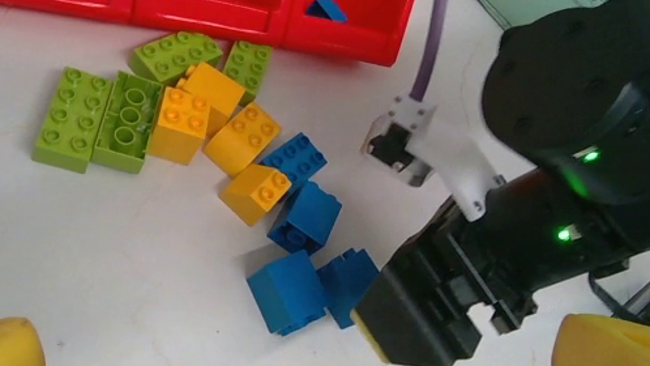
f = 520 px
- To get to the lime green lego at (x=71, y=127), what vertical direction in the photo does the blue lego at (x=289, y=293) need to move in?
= up
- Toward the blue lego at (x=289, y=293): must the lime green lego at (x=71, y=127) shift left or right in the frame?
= right
